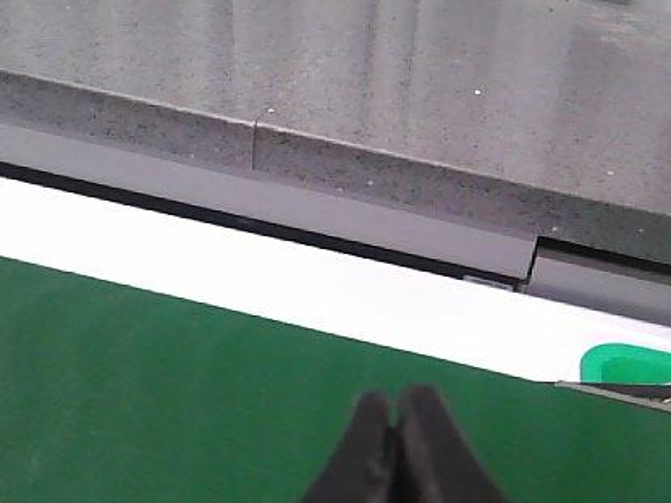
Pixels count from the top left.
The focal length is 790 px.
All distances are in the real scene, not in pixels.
(1) What's the as-the-crow-flies distance from the spot at pixel column 312, row 115 to the spot at pixel column 76, row 414? Round it.
Solution: I get 29 centimeters.
(2) The spot at pixel column 438, row 126 — depth? Round it.
Solution: The depth is 58 centimeters.
(3) Please report the distance between the lens and the spot at pixel column 76, row 414. Round it.
Solution: 36 centimeters.
(4) For the log: distance between the spot at pixel column 468, row 296 and the spot at pixel column 438, row 126? Round it.
Solution: The distance is about 13 centimeters.
(5) What's the depth of the spot at pixel column 502, row 207 in this frame? Round it.
Solution: About 54 centimeters from the camera.
(6) what depth is the spot at pixel column 409, row 107 at
Round it.
Solution: Depth: 61 centimeters.
(7) Give me the depth of the spot at pixel column 468, row 296. Round it.
Solution: The depth is 56 centimeters.
(8) Please report the distance between the lens and the spot at pixel column 312, row 115. Round it.
Solution: 58 centimeters from the camera.
